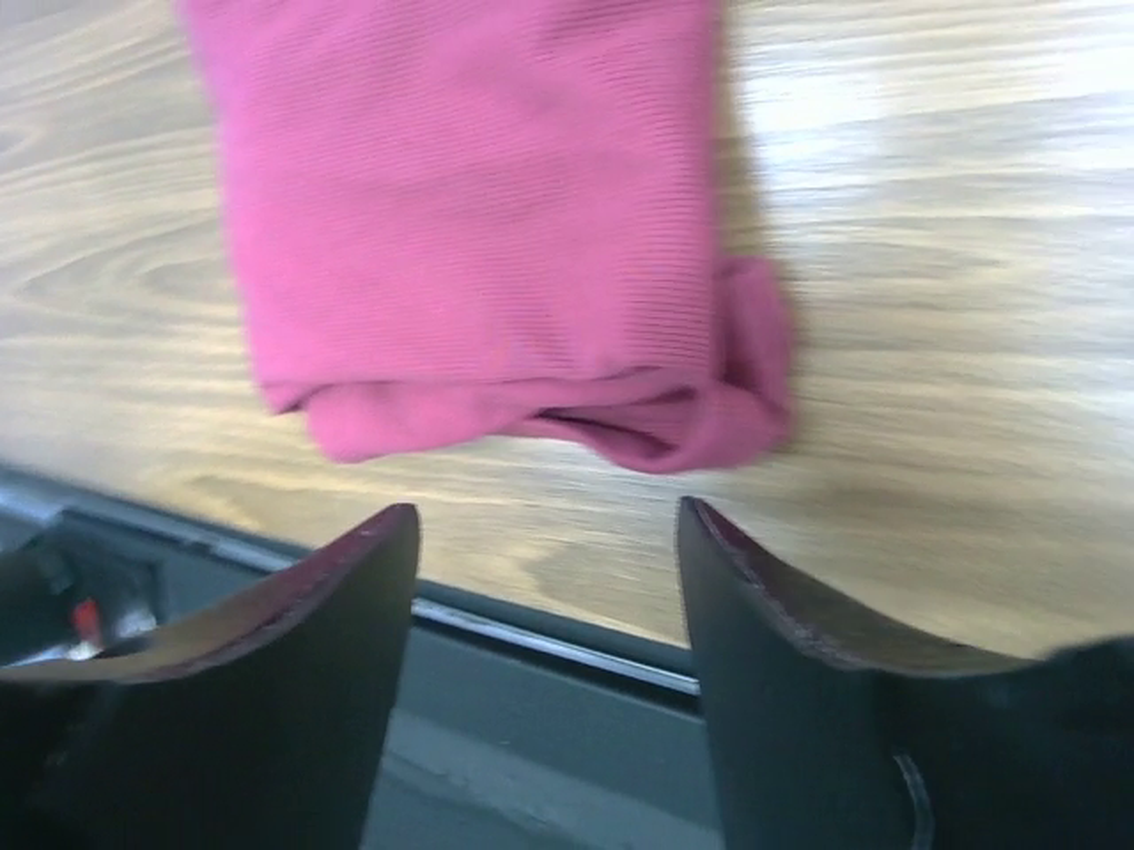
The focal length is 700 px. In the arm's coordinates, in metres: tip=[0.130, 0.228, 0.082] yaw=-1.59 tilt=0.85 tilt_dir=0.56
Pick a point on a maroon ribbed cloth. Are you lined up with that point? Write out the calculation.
Maroon ribbed cloth: pixel (470, 213)
Going straight down, the gripper lands at: (625, 481)
Error right in the image ~ -0.045 m
Error up in the image ~ 0.069 m
Image right, in the arm's axes = (cos(yaw), sin(yaw)) = (cos(-1.59), sin(-1.59)) = (-0.019, -1.000)
Image up, in the arm's axes = (-sin(yaw), cos(yaw)) = (1.000, -0.019)
Move = error right * image right + error up * image up = -0.045 * (-0.019, -1.000) + 0.069 * (1.000, -0.019) = (0.070, 0.044) m
Target = tip + move = (0.130, 0.228) + (0.070, 0.044) = (0.200, 0.272) m
Length of the move = sqrt(0.070**2 + 0.044**2) = 0.083 m
Lined up (within 0.02 m)? 0.083 >= 0.02, so no
